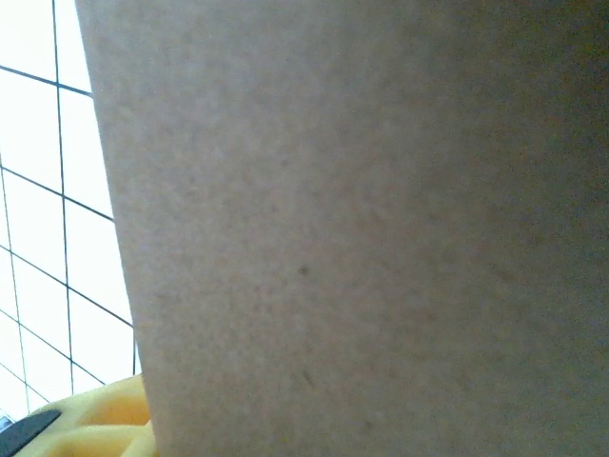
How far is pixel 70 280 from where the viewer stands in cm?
38.2

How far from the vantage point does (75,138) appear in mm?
320

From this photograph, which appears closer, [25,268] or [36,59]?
[36,59]

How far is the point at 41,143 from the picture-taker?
13.57 inches

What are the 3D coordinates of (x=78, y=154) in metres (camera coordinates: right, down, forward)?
(-0.194, -0.066, 0.324)

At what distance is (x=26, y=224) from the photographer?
0.394 m

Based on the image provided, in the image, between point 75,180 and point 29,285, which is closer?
point 75,180

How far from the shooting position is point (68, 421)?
2.37 inches

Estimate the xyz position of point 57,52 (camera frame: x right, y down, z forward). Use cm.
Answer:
(-19.9, -14.4, 30.3)

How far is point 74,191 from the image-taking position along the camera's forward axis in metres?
0.340

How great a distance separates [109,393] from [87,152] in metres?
0.305

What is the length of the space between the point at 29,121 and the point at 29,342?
28.1 centimetres

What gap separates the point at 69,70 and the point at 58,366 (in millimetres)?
339

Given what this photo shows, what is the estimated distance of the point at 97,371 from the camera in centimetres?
40.6

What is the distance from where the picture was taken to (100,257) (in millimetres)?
348

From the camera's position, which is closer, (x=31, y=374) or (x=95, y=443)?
(x=95, y=443)

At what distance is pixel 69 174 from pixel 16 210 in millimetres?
113
